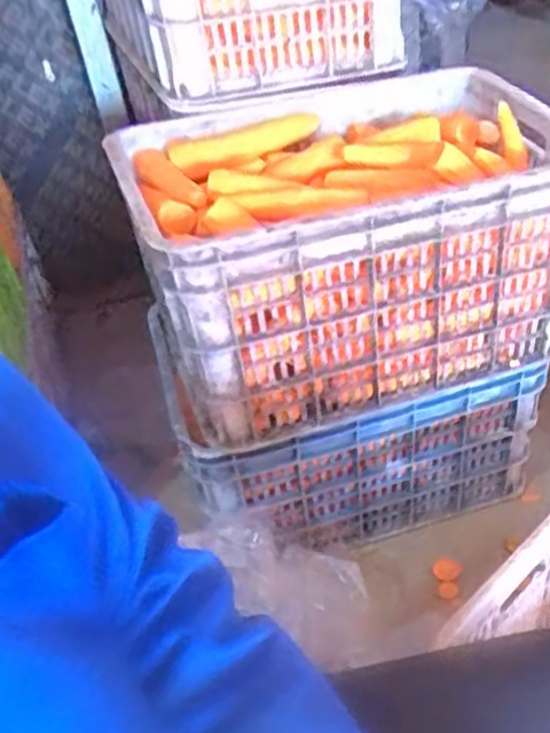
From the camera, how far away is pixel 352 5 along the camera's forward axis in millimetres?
1158

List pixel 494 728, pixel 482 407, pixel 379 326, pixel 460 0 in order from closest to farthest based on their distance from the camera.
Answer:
pixel 494 728 → pixel 379 326 → pixel 482 407 → pixel 460 0

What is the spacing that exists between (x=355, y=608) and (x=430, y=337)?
1.227 feet

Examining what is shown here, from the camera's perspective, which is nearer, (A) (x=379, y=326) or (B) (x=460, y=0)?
(A) (x=379, y=326)

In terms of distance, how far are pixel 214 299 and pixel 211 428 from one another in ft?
0.65

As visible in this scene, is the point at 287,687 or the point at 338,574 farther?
the point at 338,574

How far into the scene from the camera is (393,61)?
118.1 cm

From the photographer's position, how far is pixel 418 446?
107.1 cm

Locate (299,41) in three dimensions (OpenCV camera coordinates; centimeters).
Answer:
(4.4, -44.1, 116.3)

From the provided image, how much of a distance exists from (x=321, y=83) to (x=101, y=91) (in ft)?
1.87

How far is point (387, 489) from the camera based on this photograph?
1101mm

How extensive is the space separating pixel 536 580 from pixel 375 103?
2.374 ft

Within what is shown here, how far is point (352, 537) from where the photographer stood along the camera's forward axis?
113.3cm

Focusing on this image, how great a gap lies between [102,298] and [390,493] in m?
0.96

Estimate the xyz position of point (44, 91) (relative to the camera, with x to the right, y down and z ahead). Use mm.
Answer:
(-435, -520, 1702)

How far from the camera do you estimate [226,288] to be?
2.718ft

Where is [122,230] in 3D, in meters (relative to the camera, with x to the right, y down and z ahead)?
(-0.317, -0.278, 1.793)

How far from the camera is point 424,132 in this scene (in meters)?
1.07

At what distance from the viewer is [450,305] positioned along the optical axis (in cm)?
93.8

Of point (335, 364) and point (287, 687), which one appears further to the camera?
point (335, 364)

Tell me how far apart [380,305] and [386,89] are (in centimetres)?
41.4

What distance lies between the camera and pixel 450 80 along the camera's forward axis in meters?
1.16

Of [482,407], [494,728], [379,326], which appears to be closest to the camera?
[494,728]
